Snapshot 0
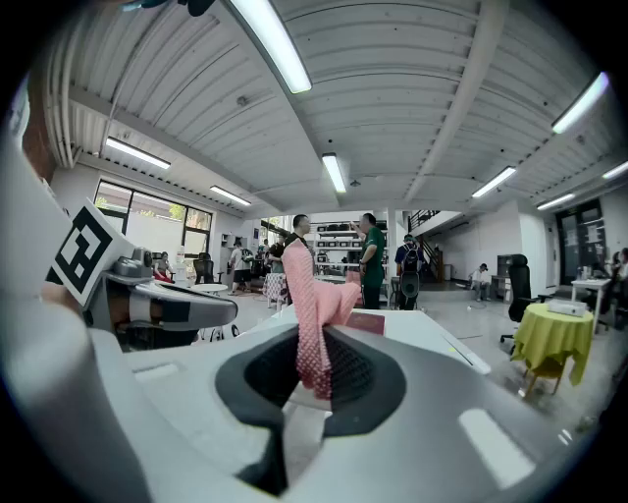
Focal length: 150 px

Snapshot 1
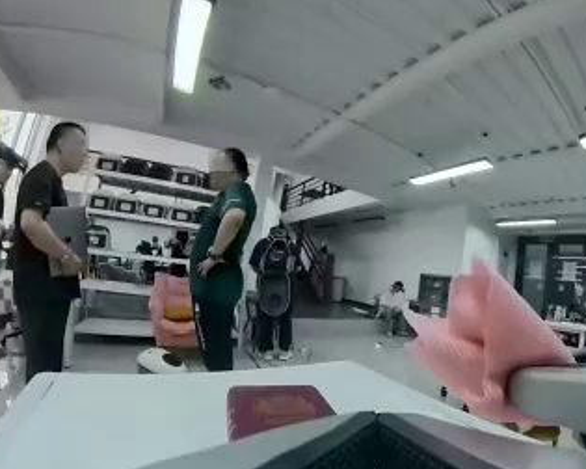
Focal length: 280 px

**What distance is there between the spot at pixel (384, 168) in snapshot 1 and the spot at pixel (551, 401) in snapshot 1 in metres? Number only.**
4.71

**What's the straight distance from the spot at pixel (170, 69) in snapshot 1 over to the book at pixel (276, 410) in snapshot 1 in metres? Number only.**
3.17

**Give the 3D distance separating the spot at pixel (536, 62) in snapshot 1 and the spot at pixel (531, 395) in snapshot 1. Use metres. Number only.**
2.79

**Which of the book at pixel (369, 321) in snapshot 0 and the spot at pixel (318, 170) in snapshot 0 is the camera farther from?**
spot at pixel (318, 170) in snapshot 0

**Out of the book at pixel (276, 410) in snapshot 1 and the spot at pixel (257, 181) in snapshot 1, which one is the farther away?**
spot at pixel (257, 181) in snapshot 1

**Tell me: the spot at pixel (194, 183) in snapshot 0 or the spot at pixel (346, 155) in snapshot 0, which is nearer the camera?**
spot at pixel (346, 155) in snapshot 0

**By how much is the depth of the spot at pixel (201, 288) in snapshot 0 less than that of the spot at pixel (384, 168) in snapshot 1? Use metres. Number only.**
2.78

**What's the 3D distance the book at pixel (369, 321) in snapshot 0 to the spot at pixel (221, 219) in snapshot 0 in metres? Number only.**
5.45

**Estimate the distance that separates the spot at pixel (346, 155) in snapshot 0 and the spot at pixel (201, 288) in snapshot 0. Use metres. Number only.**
3.12

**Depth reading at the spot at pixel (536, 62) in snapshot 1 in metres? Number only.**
1.58

